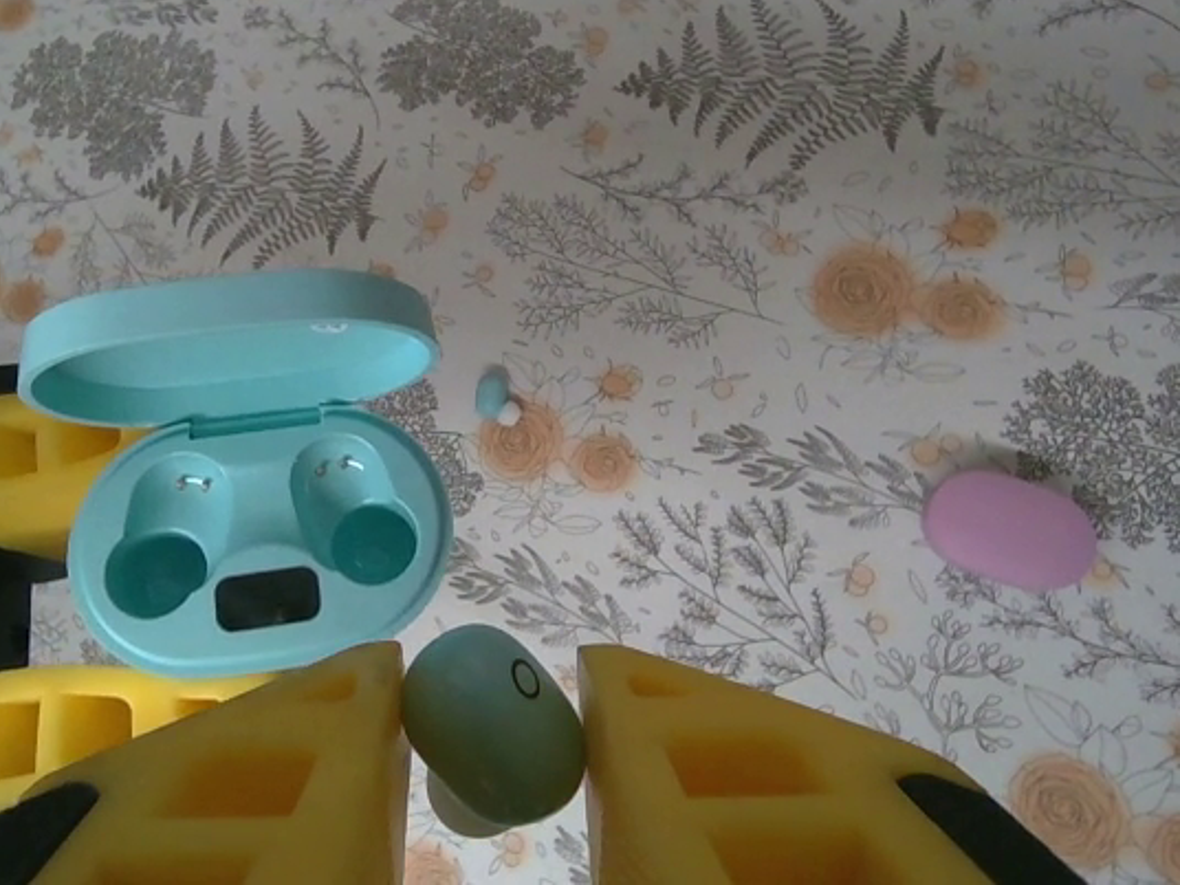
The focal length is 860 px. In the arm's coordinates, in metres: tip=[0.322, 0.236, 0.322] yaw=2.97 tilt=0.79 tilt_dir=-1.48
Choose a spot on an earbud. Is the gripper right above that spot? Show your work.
Earbud: at (492, 707)
Where the gripper would land: (492, 683)
Error right in the picture ≈ 0.002 m
Error up in the picture ≈ -0.002 m
Picture right, in the arm's axes = (cos(yaw), sin(yaw)) = (cos(2.97), sin(2.97)) = (-0.985, 0.171)
Picture up, in the arm's axes = (-sin(yaw), cos(yaw)) = (-0.171, -0.985)
Move = error right × picture right + error up × picture up = 0.002 × (-0.985, 0.171) + (-0.002) × (-0.171, -0.985) = (-0.002, 0.002) m
Target = tip + move = (0.322, 0.236) + (-0.002, 0.002) = (0.320, 0.238) m
Distance to move = √((-0.002)² + 0.002²) = 0.003 m
Lined up (within 0.02 m)? 0.003 < 0.02, so yes
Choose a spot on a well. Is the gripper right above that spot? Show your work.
Well: at (362, 538)
Where the gripper would land: (492, 683)
Error right in the picture ≈ -0.031 m
Error up in the picture ≈ 0.021 m
Picture right, in the arm's axes = (cos(yaw), sin(yaw)) = (cos(2.97), sin(2.97)) = (-0.985, 0.171)
Picture up, in the arm's axes = (-sin(yaw), cos(yaw)) = (-0.171, -0.985)
Move = error right × picture right + error up × picture up = -0.031 × (-0.985, 0.171) + 0.021 × (-0.171, -0.985) = (0.027, -0.026) m
Target = tip + move = (0.322, 0.236) + (0.027, -0.026) = (0.349, 0.210) m
Distance to move = √(0.027² + (-0.026)²) = 0.037 m
Lined up (within 0.02 m)? 0.037 ≥ 0.02, so no
